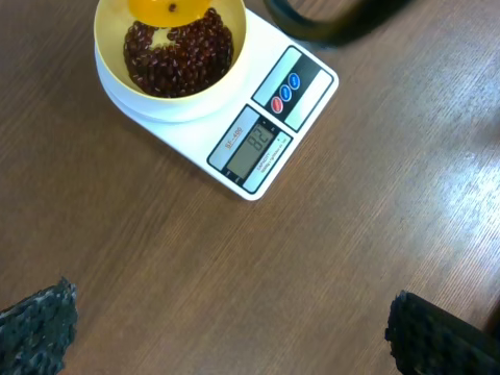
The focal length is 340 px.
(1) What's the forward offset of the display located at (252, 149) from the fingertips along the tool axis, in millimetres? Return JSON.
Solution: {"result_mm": 232}
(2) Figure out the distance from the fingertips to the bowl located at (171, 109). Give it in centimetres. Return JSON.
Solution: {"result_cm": 22.2}
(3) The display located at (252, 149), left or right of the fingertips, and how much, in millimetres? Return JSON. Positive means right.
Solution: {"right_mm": 14}
